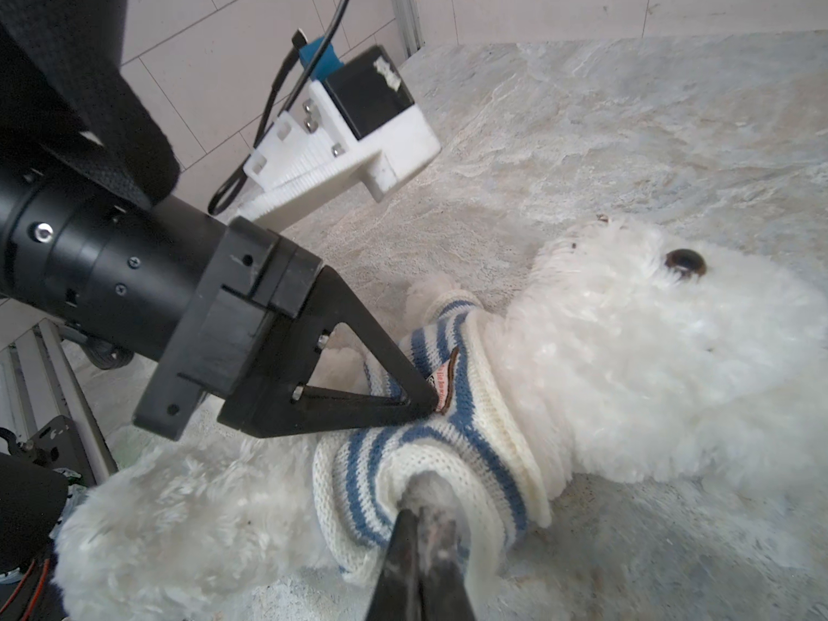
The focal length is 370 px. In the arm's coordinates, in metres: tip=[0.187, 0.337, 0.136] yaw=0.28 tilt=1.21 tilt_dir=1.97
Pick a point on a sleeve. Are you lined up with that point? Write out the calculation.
Sleeve: pixel (443, 465)
Spot straight below the gripper: (481, 596)
Error right in the picture ≈ 0.005 m (as if seen from straight overhead; perspective puts the point's pixel left of the landing spot)
Error up in the picture ≈ 0.025 m
Picture right, in the arm's axes = (cos(yaw), sin(yaw)) = (cos(0.28), sin(0.28)) = (0.961, 0.276)
Picture up, in the arm's axes = (-sin(yaw), cos(yaw)) = (-0.276, 0.961)
Move = error right × picture right + error up × picture up = 0.005 × (0.961, 0.276) + 0.025 × (-0.276, 0.961) = (-0.002, 0.025) m
Goal = tip + move = (0.187, 0.337) + (-0.002, 0.025) = (0.185, 0.362) m
Length of the move = √((-0.002)² + 0.025²) = 0.025 m
Lined up (within 0.02 m)? 0.025 ≥ 0.02, so no
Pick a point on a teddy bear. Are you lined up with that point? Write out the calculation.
Teddy bear: pixel (643, 375)
Spot straight below the gripper: (481, 596)
Error right in the picture ≈ 0.083 m
Error up in the picture ≈ 0.054 m
Picture right, in the arm's axes = (cos(yaw), sin(yaw)) = (cos(0.28), sin(0.28)) = (0.961, 0.276)
Picture up, in the arm's axes = (-sin(yaw), cos(yaw)) = (-0.276, 0.961)
Move = error right × picture right + error up × picture up = 0.083 × (0.961, 0.276) + 0.054 × (-0.276, 0.961) = (0.065, 0.075) m
Goal = tip + move = (0.187, 0.337) + (0.065, 0.075) = (0.252, 0.412) m
Length of the move = √(0.065² + 0.075²) = 0.099 m
Lined up (within 0.02 m)? 0.099 ≥ 0.02, so no
